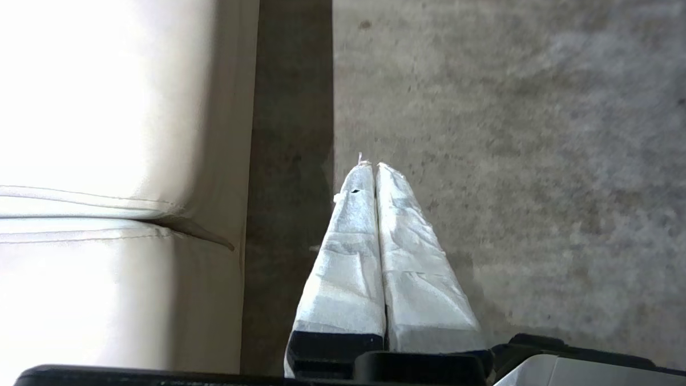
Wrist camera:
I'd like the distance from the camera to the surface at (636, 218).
The surface at (636, 218) sits about 701 millimetres away.
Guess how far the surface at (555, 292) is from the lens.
Approximately 660 millimetres.
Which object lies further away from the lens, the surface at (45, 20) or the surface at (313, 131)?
The surface at (313, 131), it's more distant.
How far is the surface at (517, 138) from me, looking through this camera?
That's 728 millimetres.
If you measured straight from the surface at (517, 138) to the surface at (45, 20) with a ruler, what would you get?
Around 725 millimetres.
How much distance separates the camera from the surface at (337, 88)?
Looks like 734 millimetres.
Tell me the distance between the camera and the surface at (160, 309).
Its depth is about 233 millimetres.
